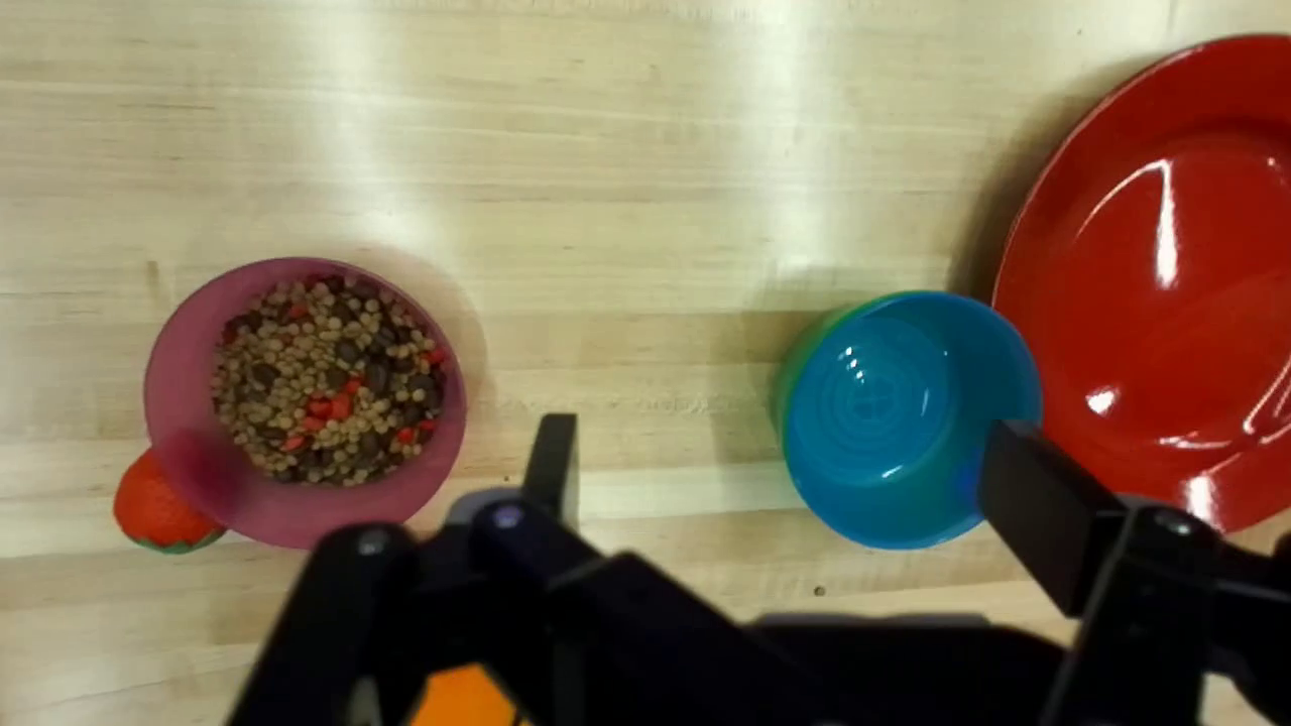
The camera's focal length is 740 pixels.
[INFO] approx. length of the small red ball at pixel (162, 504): 4.1 cm
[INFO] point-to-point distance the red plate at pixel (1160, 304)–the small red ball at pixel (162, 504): 47.4 cm
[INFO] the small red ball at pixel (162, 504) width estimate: 2.5 cm
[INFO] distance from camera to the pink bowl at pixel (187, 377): 29.4 cm
